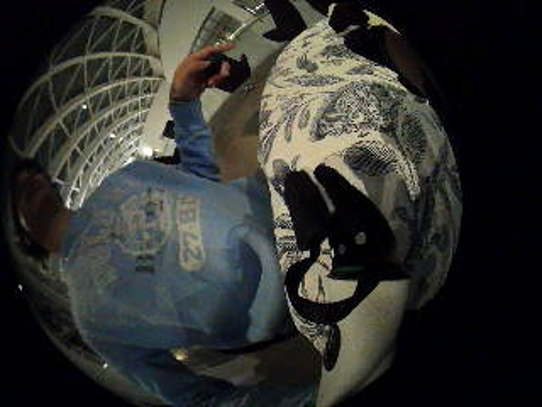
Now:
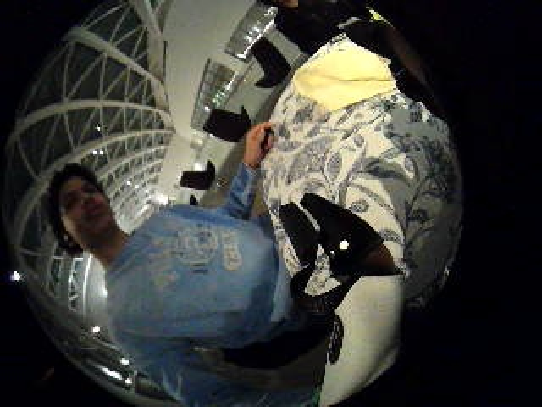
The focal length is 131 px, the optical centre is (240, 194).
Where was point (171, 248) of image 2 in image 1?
[112, 228]
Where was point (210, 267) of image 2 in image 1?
[159, 262]
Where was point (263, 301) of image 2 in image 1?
[239, 317]
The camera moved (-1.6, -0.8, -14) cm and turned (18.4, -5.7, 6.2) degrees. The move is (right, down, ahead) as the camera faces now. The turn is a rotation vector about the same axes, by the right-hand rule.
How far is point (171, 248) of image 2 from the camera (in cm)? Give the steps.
In image 1: (112, 228)
Lens distortion: too large to triangulate
Depth ≈ 28.6 cm
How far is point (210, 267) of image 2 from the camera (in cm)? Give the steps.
In image 1: (159, 262)
Lens distortion: too large to triangulate
Depth ≈ 26.2 cm
